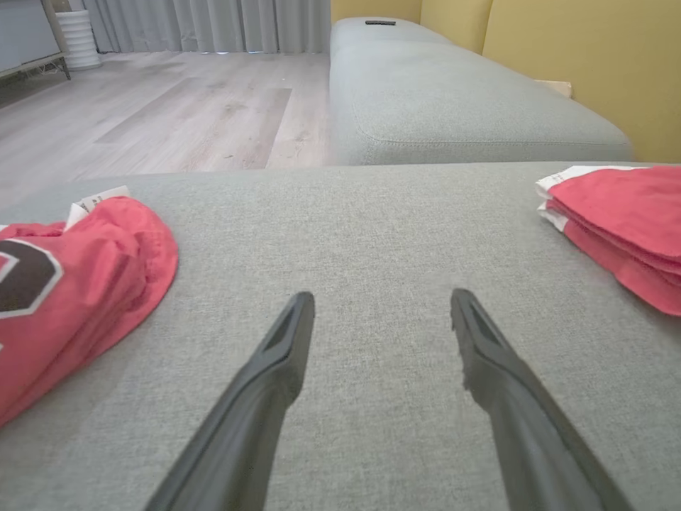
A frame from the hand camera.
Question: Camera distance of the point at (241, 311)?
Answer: Depth: 0.211 m.

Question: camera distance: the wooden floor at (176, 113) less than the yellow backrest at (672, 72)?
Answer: no

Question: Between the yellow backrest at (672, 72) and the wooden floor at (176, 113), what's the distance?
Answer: 1.939 m or so.

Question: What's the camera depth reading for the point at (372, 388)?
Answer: The point at (372, 388) sits about 0.168 m away.

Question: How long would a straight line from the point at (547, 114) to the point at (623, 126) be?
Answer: It comes to 0.221 m.

